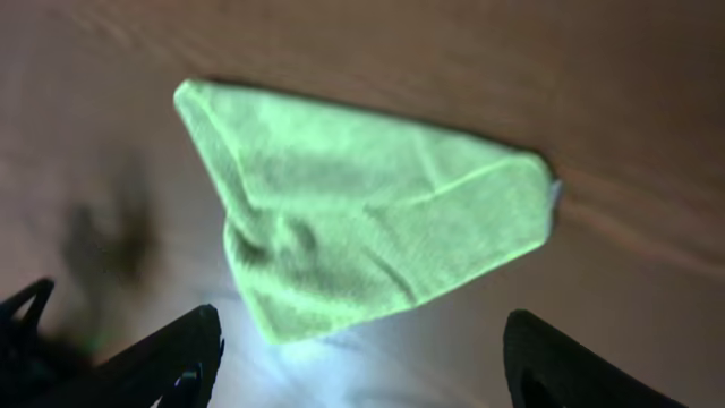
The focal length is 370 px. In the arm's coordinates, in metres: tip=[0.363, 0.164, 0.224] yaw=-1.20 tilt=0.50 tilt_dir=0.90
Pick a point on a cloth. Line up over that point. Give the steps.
Cloth: at (383, 205)
Where the gripper would land: (431, 242)
Gap right in the image ≈ -0.042 m
Gap up in the image ≈ 0.031 m
Image right, in the arm's axes = (cos(yaw), sin(yaw)) = (cos(-1.20), sin(-1.20)) = (0.362, -0.932)
Image up, in the arm's axes = (-sin(yaw), cos(yaw)) = (0.932, 0.362)
Move = gap right × image right + gap up × image up = -0.042 × (0.362, -0.932) + 0.031 × (0.932, 0.362) = (0.014, 0.050) m
Goal = tip + move = (0.363, 0.164) + (0.014, 0.050) = (0.377, 0.214) m
Distance to move = √(0.014² + 0.050²) = 0.052 m
Lined up to begin with (within 0.02 m)? 0.052 ≥ 0.02, so no
